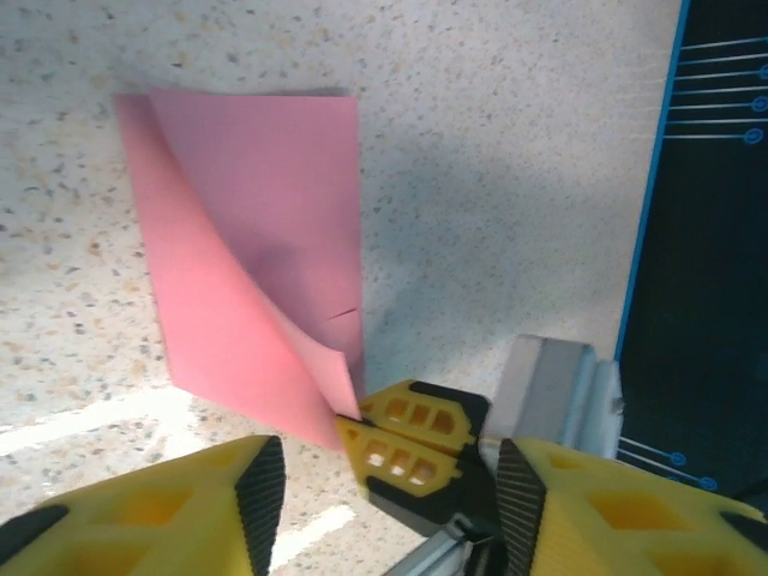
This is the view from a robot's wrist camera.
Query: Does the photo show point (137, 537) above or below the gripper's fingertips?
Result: Below.
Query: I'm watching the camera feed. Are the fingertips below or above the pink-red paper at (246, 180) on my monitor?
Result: Below.
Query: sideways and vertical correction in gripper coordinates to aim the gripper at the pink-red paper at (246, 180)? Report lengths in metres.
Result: 0.054 m to the left, then 0.030 m up.
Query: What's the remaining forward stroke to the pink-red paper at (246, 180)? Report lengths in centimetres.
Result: 10.4 cm.
